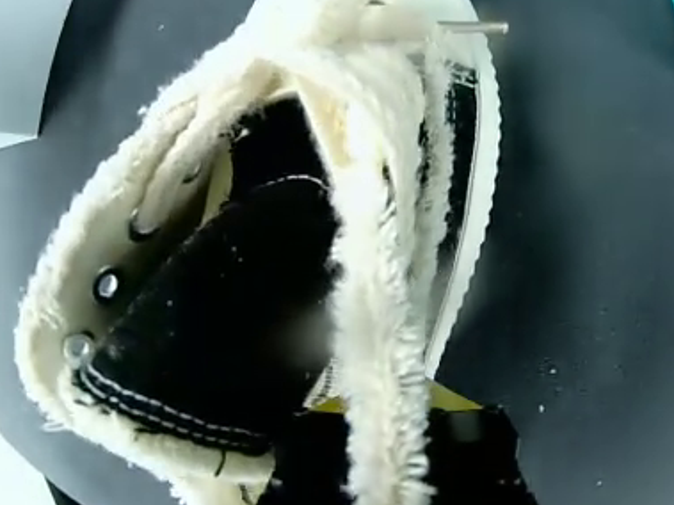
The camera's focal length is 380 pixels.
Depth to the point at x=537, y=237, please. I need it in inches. 5.1 inches.
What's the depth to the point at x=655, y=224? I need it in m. 0.114 metres.
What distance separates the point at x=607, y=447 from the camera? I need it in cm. 12.7 centimetres.
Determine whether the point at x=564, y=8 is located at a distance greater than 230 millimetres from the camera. No.
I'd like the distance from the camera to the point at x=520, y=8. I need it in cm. 11.9 centimetres.
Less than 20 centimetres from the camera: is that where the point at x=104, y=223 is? Yes.
